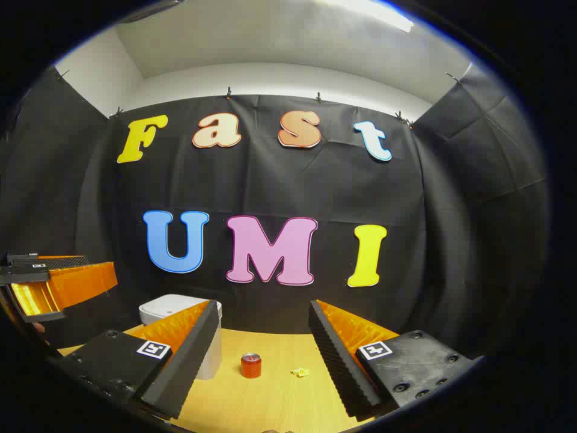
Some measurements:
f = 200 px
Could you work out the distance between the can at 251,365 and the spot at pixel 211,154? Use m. 1.033 metres
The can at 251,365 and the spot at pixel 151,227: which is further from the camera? the spot at pixel 151,227
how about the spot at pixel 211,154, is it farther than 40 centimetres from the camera yes
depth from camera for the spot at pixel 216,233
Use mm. 815 millimetres
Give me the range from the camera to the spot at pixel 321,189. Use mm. 888 millimetres
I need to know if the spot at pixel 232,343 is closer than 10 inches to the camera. no
